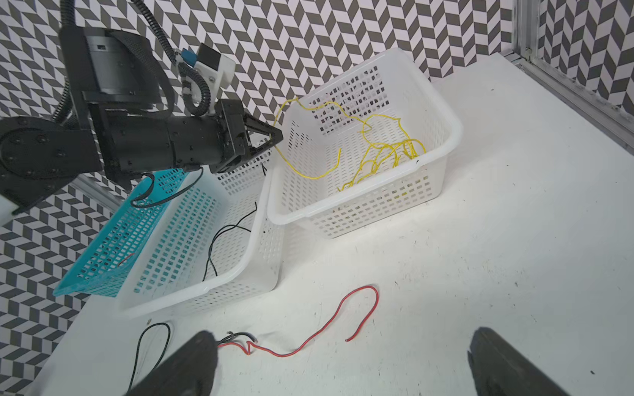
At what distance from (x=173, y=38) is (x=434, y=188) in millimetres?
580

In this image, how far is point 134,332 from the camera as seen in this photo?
554mm

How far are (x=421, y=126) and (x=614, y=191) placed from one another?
233mm

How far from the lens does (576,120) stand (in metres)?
0.332

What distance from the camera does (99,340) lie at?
23.68 inches

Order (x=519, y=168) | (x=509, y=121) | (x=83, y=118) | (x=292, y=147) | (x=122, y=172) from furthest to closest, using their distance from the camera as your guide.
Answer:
(x=292, y=147) > (x=509, y=121) > (x=519, y=168) > (x=122, y=172) > (x=83, y=118)

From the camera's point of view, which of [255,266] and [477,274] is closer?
[477,274]

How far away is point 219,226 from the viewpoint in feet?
2.021

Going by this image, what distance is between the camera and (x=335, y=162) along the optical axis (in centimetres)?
54.2

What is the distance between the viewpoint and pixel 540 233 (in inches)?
10.24

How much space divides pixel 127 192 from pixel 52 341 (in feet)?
1.341

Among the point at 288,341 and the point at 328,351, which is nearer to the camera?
the point at 328,351

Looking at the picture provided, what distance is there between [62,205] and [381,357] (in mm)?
954

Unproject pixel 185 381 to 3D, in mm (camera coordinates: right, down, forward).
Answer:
(-39, 51, 78)

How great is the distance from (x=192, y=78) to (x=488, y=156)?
41.4cm

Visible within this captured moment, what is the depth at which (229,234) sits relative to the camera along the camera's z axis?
581 millimetres

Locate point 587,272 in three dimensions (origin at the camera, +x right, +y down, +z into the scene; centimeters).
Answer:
(24.8, 6.4, 21.8)

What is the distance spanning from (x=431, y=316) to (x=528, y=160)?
0.240 metres

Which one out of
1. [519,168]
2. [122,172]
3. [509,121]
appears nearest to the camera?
[122,172]

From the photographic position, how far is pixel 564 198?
10.61 inches

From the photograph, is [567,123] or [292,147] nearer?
[567,123]

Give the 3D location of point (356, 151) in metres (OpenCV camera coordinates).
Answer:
(0.085, -0.091, 0.527)

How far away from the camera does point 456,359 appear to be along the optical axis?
0.232m
